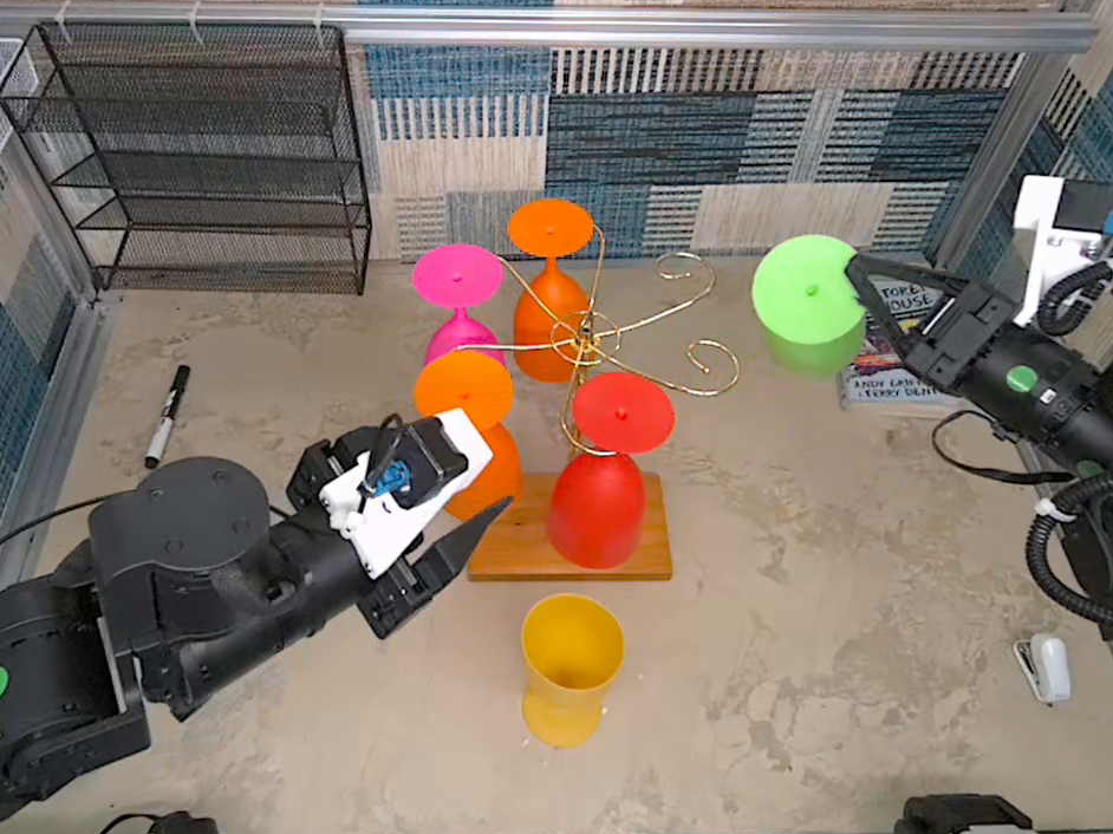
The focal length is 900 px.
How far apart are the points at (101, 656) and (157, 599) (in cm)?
6.7
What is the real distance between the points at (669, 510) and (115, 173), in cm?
78.1
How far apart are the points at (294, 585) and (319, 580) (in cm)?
1.4
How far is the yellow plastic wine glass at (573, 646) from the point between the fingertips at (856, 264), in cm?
41.1
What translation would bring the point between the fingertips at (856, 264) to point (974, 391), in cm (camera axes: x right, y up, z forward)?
4.6, -8.2, -5.9
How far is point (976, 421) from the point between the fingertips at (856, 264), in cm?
12.4
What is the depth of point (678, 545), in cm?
96.7
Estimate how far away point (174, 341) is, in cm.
115.9
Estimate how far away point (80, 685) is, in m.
0.385
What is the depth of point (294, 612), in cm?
43.5
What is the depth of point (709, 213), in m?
1.224
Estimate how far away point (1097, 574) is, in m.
0.463
